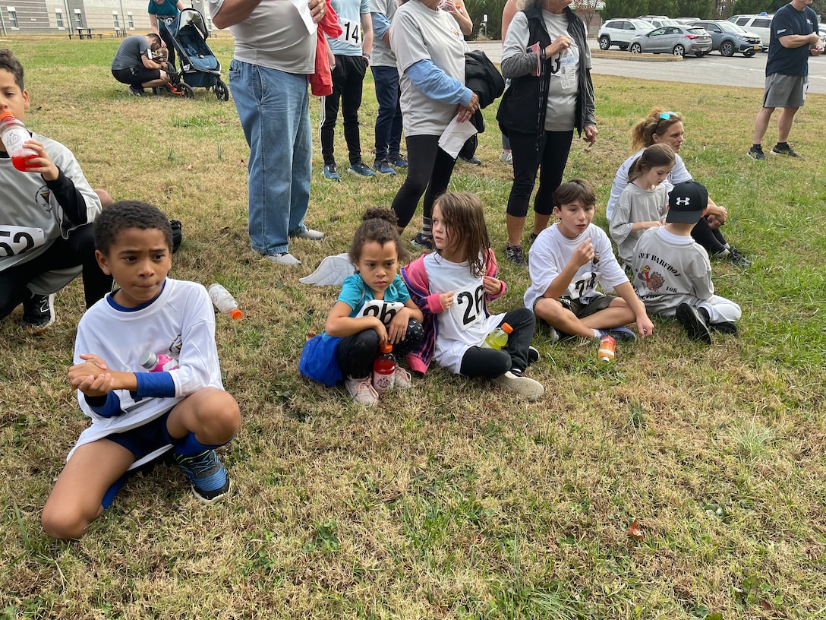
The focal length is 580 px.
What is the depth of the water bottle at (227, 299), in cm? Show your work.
Endpoints: (210, 285), (238, 318)
True size ≈ 26.4 cm
Size in pixels = √((238 − 210)² + (318 − 285)²) = 43 px
Distance from the camera = focal length × true size ÷ size in pixels = 580 × 26.4 ÷ 43 = 356.1 cm
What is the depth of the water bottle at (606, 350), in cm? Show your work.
Endpoints: (608, 335), (605, 361)
True size ≈ 14.8 cm
Size in pixels = √((608 − 605)² + (361 − 335)²) = 26 px
Distance from the camera = focal length × true size ÷ size in pixels = 580 × 14.8 ÷ 26 = 330.2 cm
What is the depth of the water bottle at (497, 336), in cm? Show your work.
Endpoints: (505, 322), (491, 348)
True size ≈ 15.5 cm
Size in pixels = √((505 − 491)² + (348 − 322)²) = 30 px
Distance from the camera = focal length × true size ÷ size in pixels = 580 × 15.5 ÷ 30 = 299.7 cm
